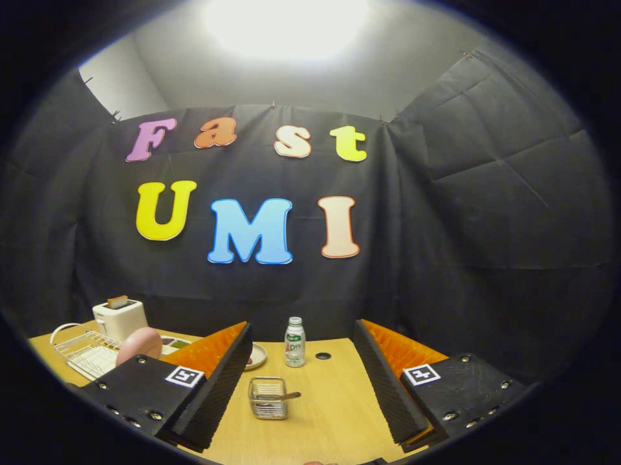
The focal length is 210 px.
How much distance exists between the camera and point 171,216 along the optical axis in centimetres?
77.3

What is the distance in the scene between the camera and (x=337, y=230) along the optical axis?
35.32 inches

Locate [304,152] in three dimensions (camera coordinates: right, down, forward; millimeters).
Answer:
(-29, -447, 958)

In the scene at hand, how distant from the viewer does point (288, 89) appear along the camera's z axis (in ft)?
3.66

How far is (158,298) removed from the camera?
2.231 feet

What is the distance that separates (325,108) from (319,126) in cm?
26.8

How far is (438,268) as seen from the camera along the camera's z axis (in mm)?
683

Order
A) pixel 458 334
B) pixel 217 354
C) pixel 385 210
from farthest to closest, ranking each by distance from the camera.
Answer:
pixel 385 210 → pixel 458 334 → pixel 217 354

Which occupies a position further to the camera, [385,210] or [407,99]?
[407,99]

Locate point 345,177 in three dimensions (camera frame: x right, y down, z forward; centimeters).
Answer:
(16.3, -30.0, 96.0)

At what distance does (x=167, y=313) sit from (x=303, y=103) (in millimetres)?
1499

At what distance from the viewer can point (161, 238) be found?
74.2cm

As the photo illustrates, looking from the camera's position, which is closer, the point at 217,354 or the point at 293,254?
the point at 217,354

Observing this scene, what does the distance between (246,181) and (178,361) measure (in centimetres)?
89.4

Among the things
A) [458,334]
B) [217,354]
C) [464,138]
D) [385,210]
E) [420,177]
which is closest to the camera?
[217,354]

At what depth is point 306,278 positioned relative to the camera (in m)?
0.84

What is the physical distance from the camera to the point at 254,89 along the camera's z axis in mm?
1089

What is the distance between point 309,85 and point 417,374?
1646mm

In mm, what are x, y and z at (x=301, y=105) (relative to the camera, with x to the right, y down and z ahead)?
(-55, -917, 1105)

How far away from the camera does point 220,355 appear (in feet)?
0.29

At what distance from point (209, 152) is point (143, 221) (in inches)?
18.90

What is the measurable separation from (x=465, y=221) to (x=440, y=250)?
0.16 metres

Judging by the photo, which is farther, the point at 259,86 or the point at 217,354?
the point at 259,86
